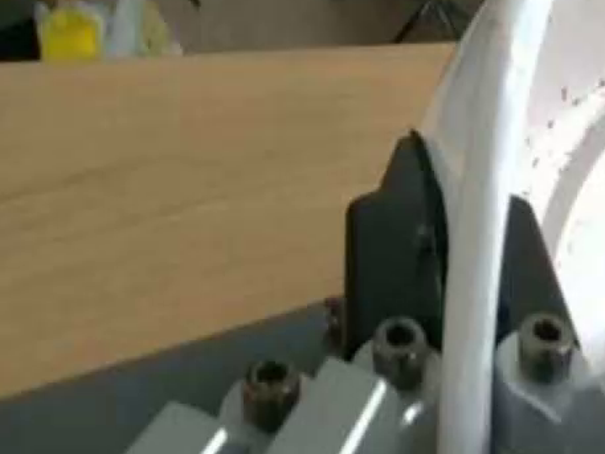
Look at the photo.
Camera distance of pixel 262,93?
approx. 70.2 cm

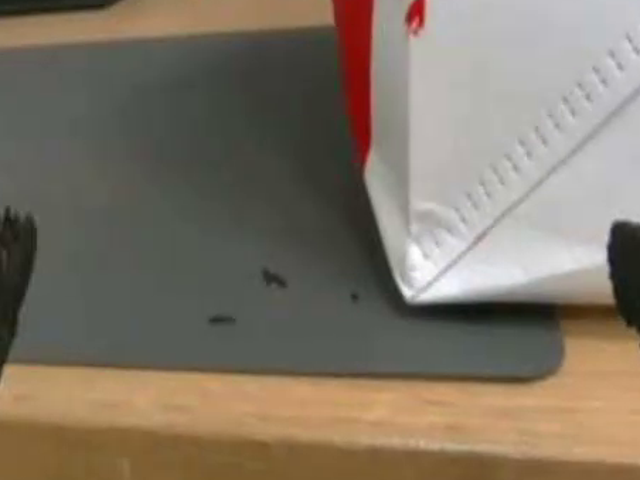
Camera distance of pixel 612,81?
approx. 20.7 cm

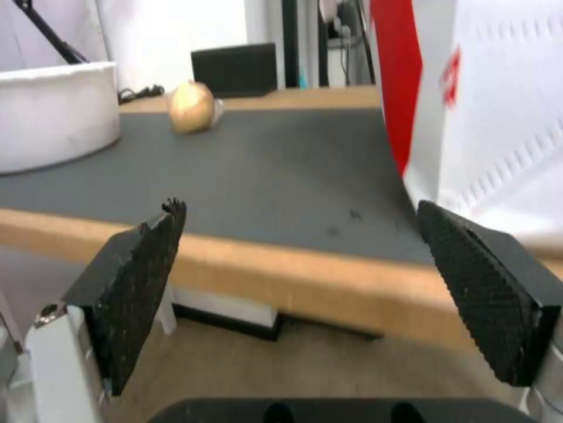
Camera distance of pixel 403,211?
approx. 24.8 cm

